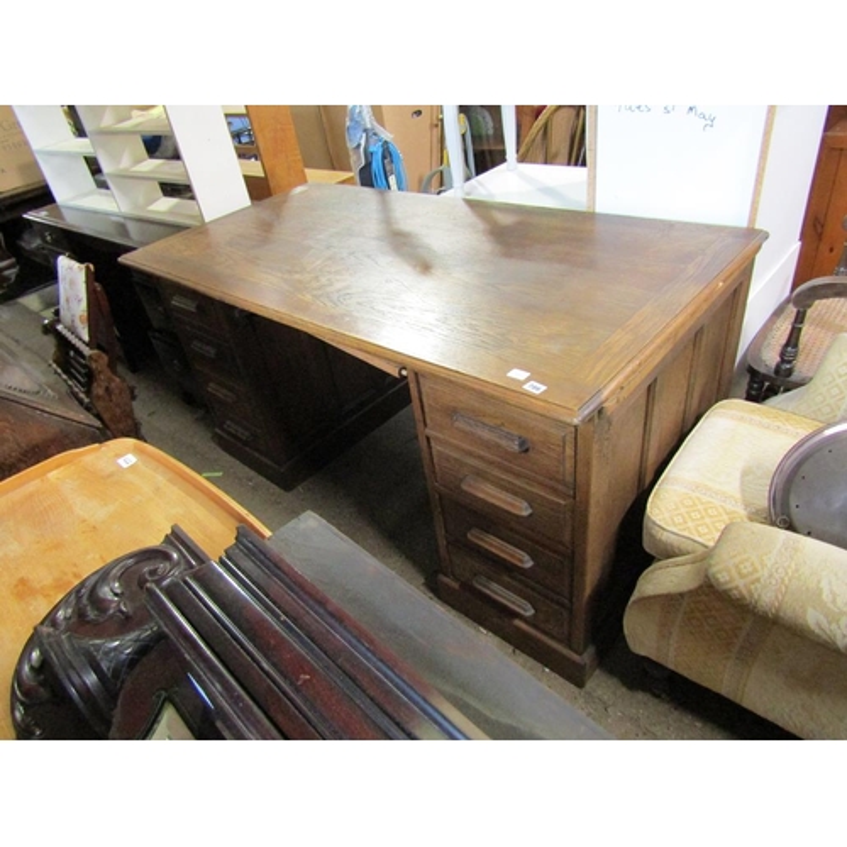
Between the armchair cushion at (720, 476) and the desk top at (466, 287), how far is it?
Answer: Around 0.73 m, point to point.
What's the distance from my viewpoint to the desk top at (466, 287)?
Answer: 1.71 m, roughly.
